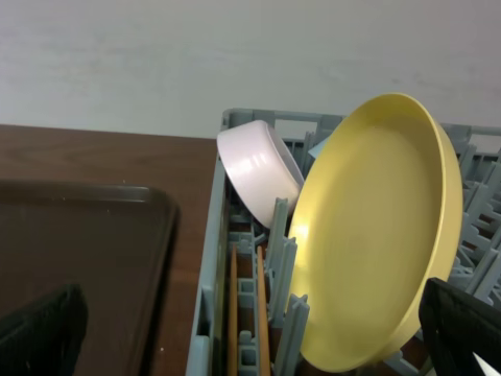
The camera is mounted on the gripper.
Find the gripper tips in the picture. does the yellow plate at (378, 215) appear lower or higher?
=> higher
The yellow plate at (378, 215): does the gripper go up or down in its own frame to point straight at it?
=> down
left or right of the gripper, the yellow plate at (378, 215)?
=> right
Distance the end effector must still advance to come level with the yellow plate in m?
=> roughly 0.137 meters
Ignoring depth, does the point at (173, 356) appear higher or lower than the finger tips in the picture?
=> lower
